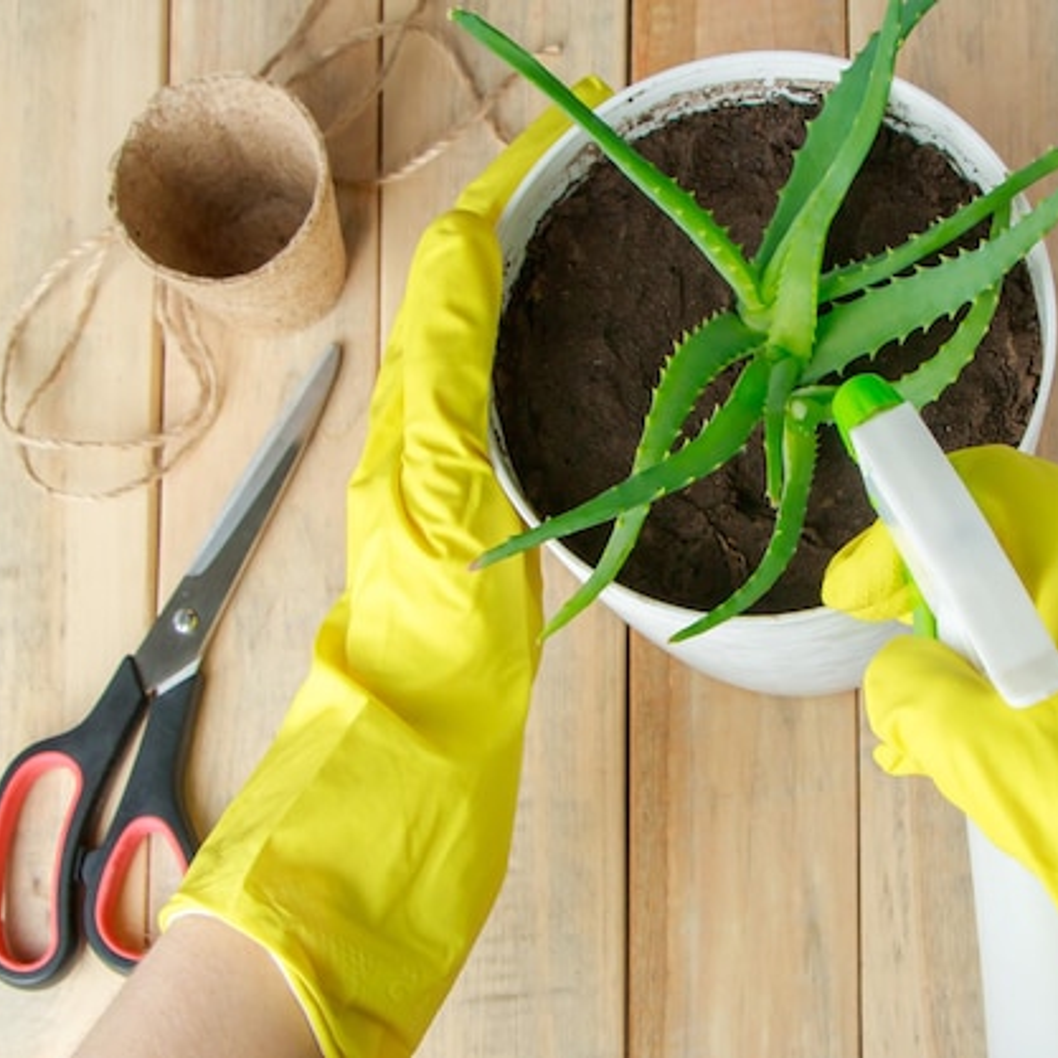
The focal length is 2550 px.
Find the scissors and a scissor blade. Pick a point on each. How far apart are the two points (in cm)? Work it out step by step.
Scissors: pixel (117, 726), depth ≈ 76.1 cm
Scissor blade: pixel (234, 536), depth ≈ 76.6 cm
Offset across the image ≈ 6.6 cm
Depth offset = 76.6 − 76.1 = 0.5 cm
Distance = √(offset across the image² + depth offset²) = √(6.6² + 0.5²) = 6.6 cm
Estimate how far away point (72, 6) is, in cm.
81.1
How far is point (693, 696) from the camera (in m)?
0.775
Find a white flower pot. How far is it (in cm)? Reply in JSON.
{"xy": [640, 112], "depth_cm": 67.8}
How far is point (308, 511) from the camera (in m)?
0.784
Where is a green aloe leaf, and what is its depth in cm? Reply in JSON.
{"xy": [1003, 201], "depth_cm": 61.5}
